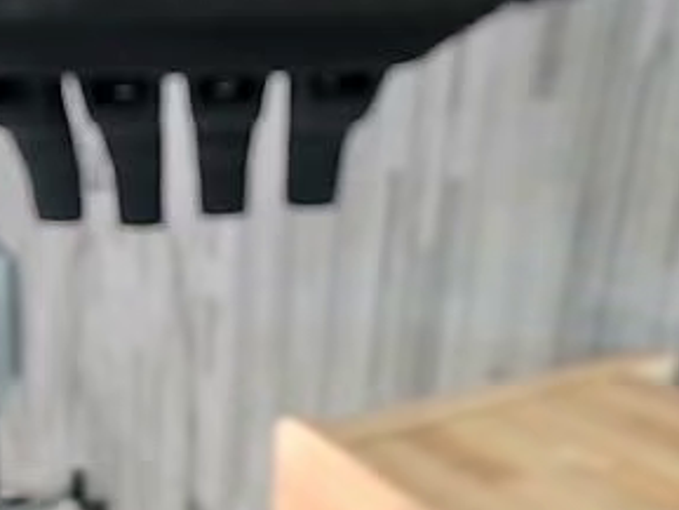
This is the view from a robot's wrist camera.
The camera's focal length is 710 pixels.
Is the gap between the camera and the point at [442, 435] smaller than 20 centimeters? No
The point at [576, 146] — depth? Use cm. 76.9 centimeters
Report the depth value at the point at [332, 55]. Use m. 0.090 meters
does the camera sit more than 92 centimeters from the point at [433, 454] No
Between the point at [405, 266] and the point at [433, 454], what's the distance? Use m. 0.531 meters
